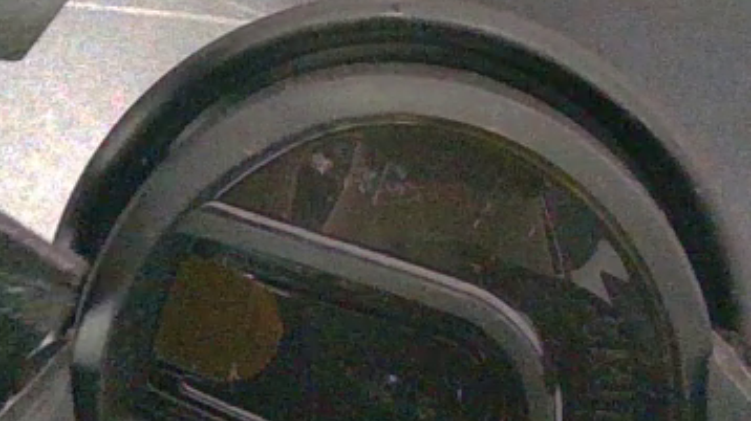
- how much do we translate the arm in the plane normal to the approach direction to target the black lid at [399, 363]
- The move is 0.1 cm to the right and 0.6 cm up.
